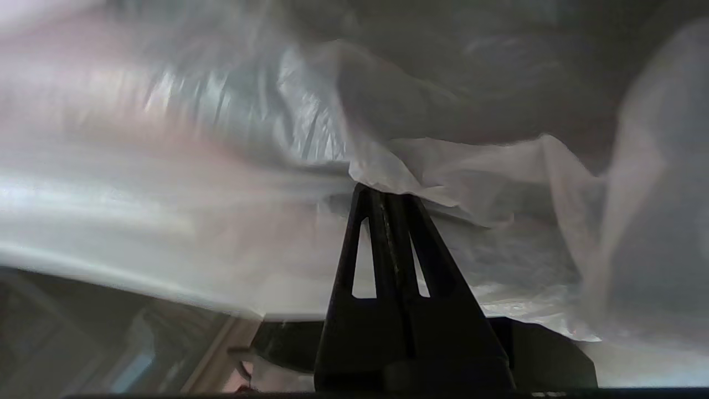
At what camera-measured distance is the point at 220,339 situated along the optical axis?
3.111 feet

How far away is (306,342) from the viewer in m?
0.396

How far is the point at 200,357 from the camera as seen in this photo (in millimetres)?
905

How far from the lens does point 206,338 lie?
0.928 meters

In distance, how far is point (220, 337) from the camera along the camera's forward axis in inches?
37.37

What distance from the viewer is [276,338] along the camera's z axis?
0.437m
